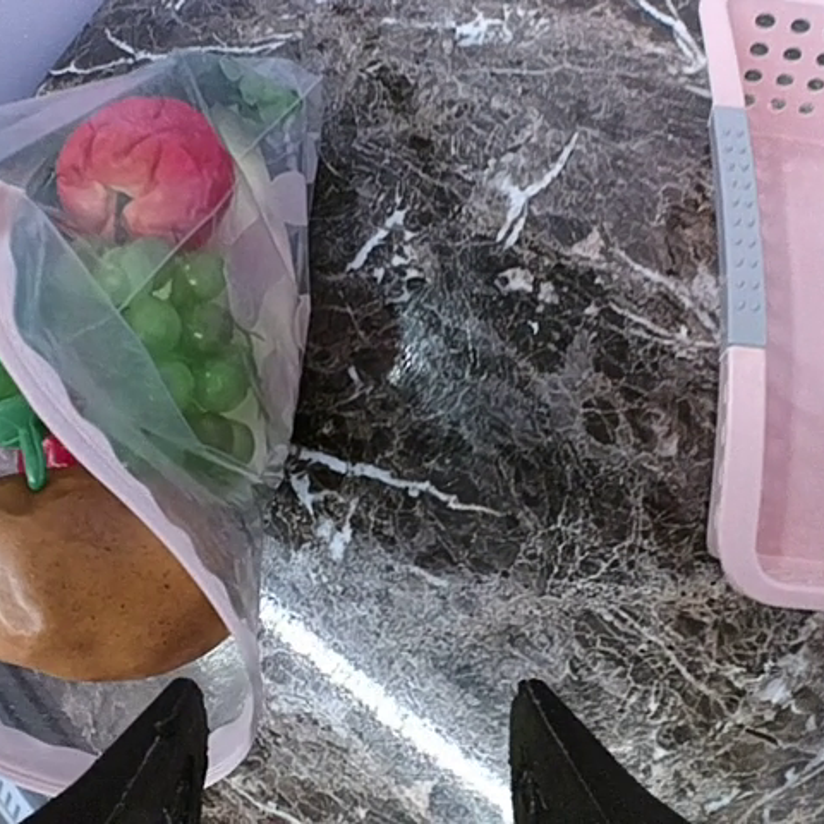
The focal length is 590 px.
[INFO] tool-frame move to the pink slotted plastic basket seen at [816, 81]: 195 millimeters to the right / 142 millimeters up / 152 millimeters forward
